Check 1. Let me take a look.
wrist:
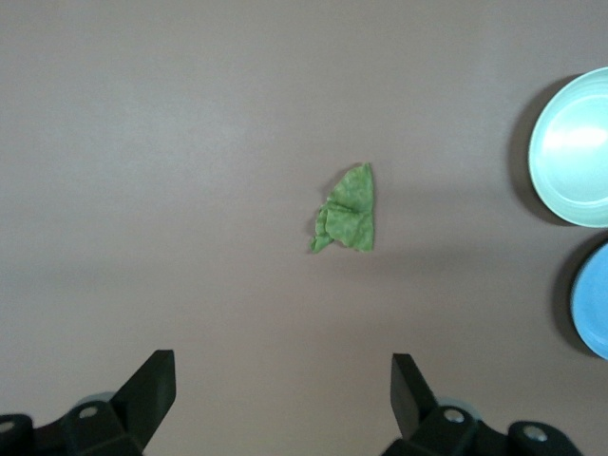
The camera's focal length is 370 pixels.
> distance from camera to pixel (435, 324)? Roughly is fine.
525 millimeters.
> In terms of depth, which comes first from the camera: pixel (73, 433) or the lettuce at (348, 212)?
Pixel (73, 433).
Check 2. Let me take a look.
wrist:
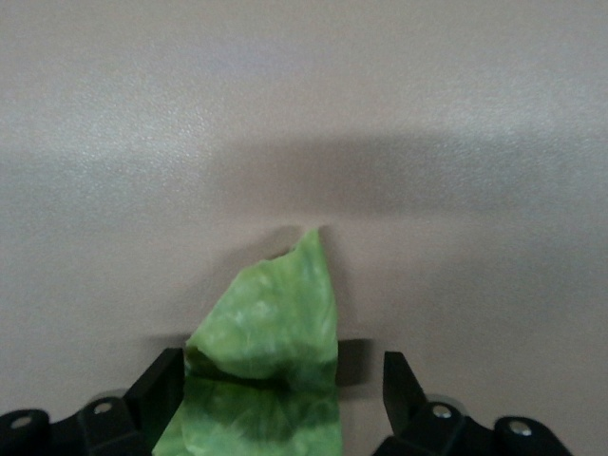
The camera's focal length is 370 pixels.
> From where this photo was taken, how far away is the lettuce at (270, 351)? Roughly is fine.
134 millimeters.
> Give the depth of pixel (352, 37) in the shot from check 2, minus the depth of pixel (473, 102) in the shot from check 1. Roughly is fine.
-336 millimeters.
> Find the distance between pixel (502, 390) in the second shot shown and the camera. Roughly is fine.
164 millimeters.
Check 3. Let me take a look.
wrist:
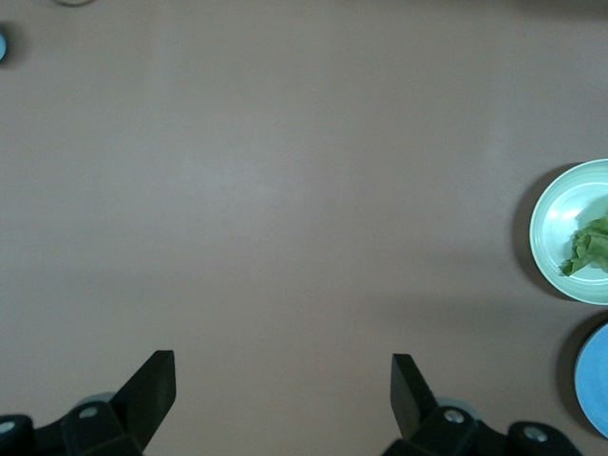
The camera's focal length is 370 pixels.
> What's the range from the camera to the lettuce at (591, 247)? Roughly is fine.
497 millimeters.
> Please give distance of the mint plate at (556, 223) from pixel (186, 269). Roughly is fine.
547 millimeters.
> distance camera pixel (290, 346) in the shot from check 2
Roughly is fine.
135 millimeters.
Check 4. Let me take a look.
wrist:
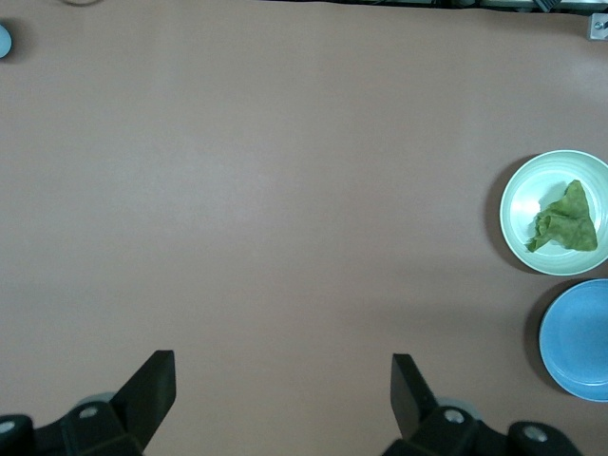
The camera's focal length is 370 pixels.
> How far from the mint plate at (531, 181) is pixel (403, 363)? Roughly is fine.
569 millimeters.
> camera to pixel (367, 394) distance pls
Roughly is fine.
616 millimeters.
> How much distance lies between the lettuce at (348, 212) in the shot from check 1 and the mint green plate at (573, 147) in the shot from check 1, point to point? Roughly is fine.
304 millimeters.
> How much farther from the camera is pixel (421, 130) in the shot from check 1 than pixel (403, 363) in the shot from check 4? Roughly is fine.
338 millimeters.
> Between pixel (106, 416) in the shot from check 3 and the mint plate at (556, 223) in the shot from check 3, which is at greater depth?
The mint plate at (556, 223) in the shot from check 3.
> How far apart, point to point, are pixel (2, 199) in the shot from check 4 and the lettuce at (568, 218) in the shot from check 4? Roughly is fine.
941 millimeters.
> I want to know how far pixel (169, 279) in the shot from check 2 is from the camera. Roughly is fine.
149 millimeters.
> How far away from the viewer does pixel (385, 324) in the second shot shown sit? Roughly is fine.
156 millimeters.
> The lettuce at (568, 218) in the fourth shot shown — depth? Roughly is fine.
579 millimeters.
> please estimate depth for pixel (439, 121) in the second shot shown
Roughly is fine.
142 millimeters.
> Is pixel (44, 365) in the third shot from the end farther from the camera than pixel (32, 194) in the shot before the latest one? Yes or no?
No.
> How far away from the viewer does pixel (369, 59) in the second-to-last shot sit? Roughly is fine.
536 millimeters.
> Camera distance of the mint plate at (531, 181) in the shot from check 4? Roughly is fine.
587 millimeters.
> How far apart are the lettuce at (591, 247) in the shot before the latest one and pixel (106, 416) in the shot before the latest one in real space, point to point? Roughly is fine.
594 millimeters.
